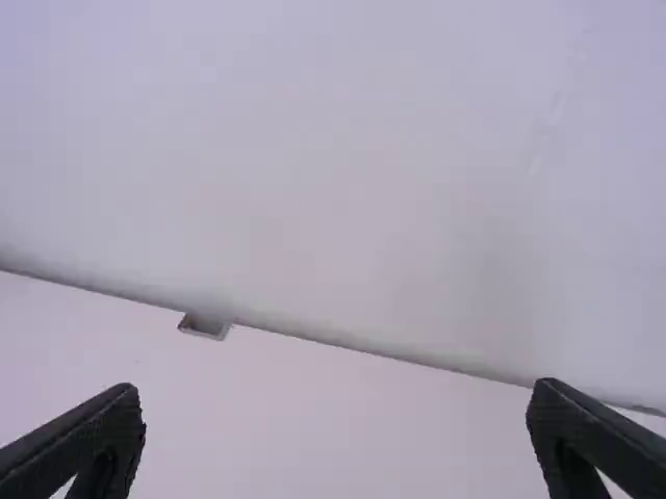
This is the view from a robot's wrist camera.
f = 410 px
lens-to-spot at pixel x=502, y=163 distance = 35.9 cm.
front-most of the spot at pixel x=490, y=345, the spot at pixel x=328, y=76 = The spot at pixel x=328, y=76.
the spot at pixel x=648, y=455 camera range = 6.0 cm.
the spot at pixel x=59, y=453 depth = 6.8 cm.
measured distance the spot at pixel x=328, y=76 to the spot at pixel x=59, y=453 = 33.5 cm.
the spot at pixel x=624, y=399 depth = 51.1 cm.
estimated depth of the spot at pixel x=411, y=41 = 31.4 cm.
